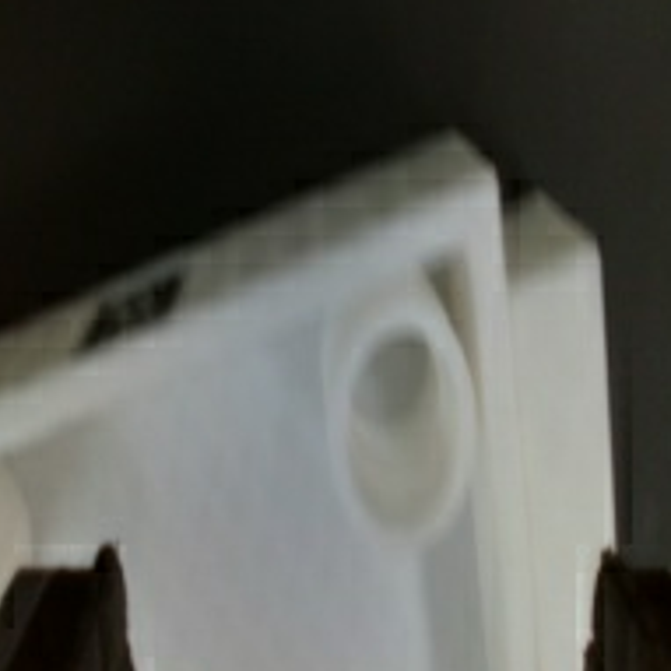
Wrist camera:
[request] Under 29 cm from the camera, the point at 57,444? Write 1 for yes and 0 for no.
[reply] 1
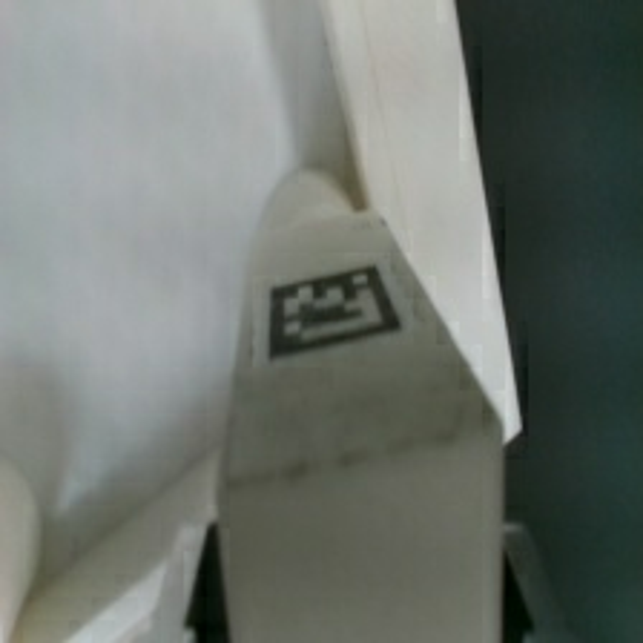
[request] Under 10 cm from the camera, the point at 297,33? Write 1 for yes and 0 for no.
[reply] 0
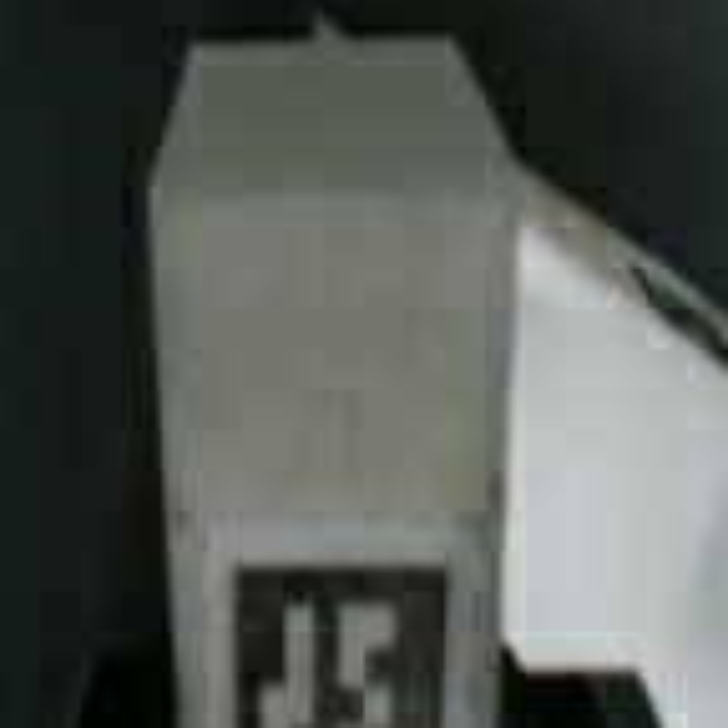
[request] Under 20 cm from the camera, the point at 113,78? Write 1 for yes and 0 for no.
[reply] 1
